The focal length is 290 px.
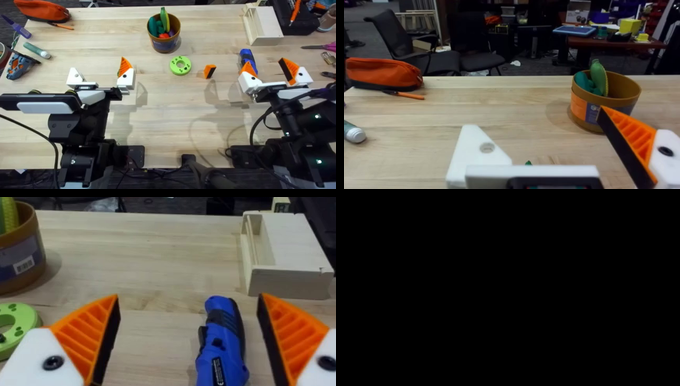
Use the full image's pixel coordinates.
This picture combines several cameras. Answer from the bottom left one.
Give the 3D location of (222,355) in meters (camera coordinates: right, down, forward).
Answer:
(0.056, 0.067, 0.294)

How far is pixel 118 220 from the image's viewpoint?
627mm

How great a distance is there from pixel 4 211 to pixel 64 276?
0.425ft

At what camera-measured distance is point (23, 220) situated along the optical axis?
18.85 inches

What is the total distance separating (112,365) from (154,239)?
294 mm

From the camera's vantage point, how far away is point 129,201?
283.8 centimetres

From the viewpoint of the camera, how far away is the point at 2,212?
0.445 m

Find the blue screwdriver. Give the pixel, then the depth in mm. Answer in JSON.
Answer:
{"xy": [221, 358], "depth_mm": 290}

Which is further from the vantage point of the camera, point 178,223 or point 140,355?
point 178,223

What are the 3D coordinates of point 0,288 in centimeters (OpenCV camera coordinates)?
(-24.5, -0.4, 43.3)

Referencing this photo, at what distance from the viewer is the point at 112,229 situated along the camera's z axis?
59.9 centimetres

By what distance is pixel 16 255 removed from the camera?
41.6 cm

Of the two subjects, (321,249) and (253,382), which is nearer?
(253,382)

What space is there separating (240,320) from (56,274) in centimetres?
31.1

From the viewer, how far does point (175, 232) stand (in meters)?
0.579

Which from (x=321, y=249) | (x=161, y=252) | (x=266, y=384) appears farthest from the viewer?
(x=161, y=252)

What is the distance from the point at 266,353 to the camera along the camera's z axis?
13.49 inches

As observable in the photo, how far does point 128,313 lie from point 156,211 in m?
2.389
